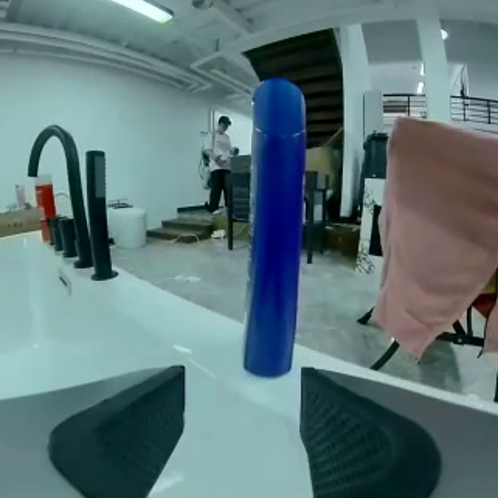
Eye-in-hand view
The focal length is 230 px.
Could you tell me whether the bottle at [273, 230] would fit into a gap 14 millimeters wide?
No.
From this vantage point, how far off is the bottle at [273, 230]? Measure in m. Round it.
About 0.13 meters.
